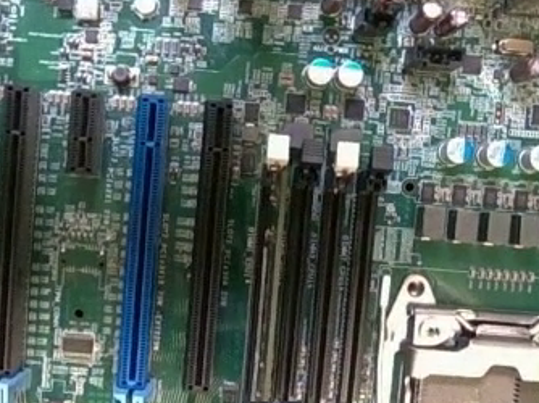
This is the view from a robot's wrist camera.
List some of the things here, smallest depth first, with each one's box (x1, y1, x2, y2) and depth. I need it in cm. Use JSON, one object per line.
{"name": "black memory slot", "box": [245, 166, 289, 401], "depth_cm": 19.4}
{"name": "black memory slot", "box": [184, 100, 234, 390], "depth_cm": 19.5}
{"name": "black memory slot", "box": [271, 140, 324, 400], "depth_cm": 20.0}

